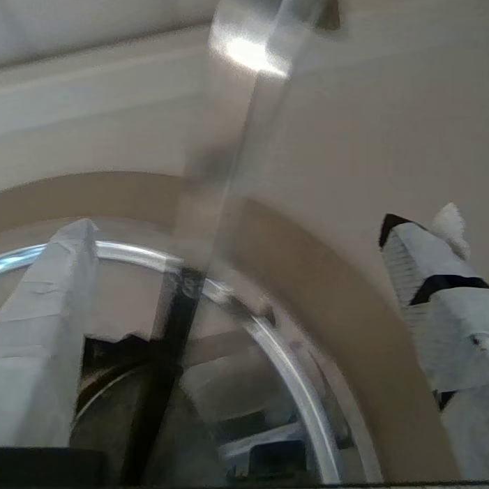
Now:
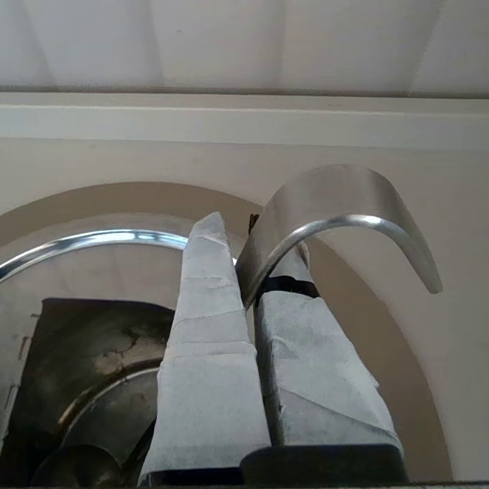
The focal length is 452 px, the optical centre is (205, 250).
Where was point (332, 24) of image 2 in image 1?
out of view
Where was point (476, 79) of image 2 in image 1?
out of view
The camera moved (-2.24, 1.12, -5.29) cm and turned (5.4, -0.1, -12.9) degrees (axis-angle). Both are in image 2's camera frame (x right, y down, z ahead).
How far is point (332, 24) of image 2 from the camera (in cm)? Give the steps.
Same point in image 1: out of view, so can't triangulate
Estimated depth ≈ 25.5 cm
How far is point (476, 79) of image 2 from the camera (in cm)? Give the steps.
Same point in image 1: out of view, so can't triangulate
Estimated depth ≈ 27.6 cm
